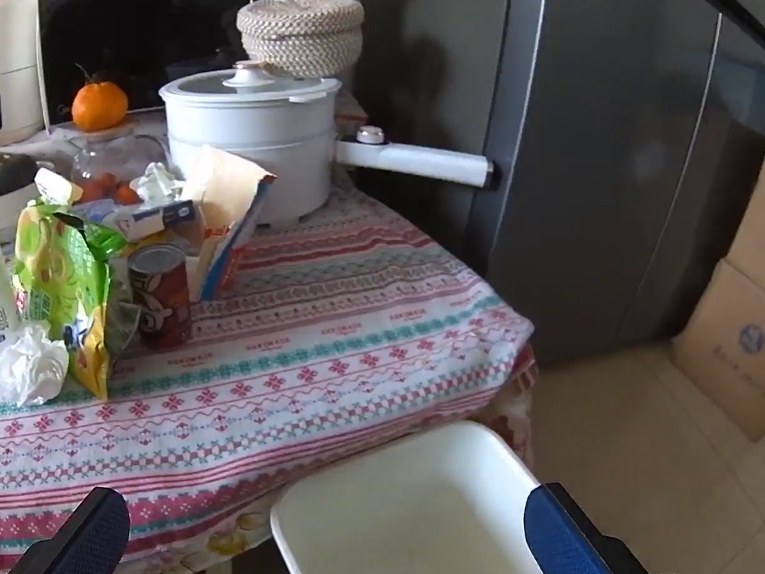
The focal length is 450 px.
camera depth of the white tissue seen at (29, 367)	31 cm
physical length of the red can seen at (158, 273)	9 cm
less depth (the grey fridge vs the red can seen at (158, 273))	The red can
